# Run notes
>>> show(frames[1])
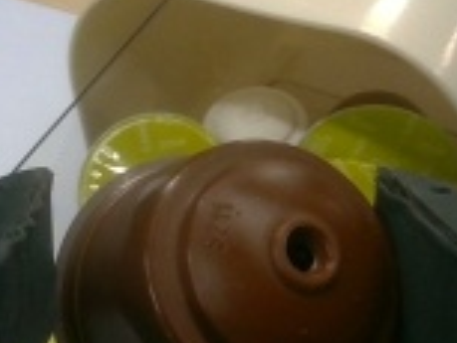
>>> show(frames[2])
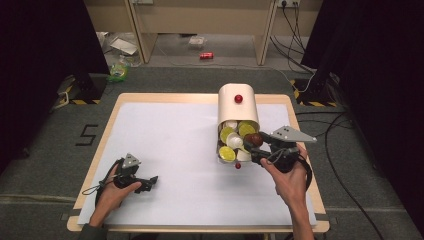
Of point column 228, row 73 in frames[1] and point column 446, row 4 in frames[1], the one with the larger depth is point column 228, row 73 in frames[1].
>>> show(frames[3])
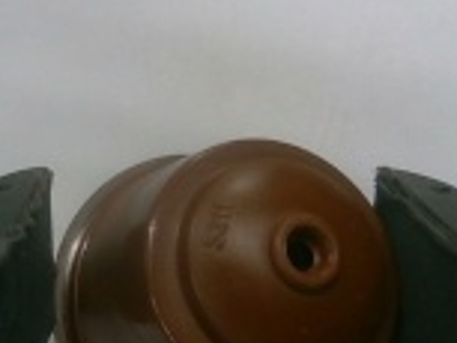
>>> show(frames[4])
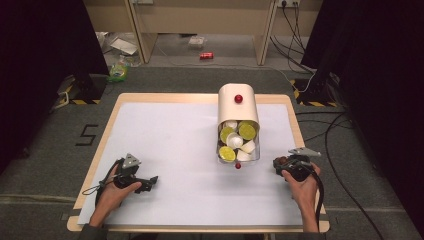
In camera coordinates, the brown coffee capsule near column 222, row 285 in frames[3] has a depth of 7.8 centimeters.
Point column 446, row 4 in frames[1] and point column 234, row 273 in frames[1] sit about 10.9 centimeters from each other.
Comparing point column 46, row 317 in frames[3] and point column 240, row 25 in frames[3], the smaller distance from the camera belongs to point column 46, row 317 in frames[3].
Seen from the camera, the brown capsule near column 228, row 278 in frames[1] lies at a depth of 7.9 centimeters.
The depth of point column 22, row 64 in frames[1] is 50.5 centimeters.
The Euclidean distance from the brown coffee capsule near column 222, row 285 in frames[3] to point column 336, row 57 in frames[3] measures 10.2 centimeters.
